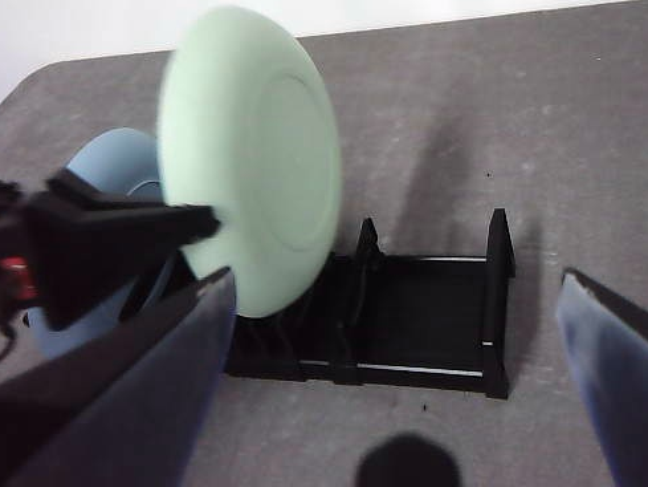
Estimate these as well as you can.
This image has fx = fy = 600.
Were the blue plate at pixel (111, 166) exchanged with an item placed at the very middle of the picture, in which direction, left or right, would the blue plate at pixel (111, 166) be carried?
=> right
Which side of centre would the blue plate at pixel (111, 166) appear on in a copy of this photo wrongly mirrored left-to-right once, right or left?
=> right
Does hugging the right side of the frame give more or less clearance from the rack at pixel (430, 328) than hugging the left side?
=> less
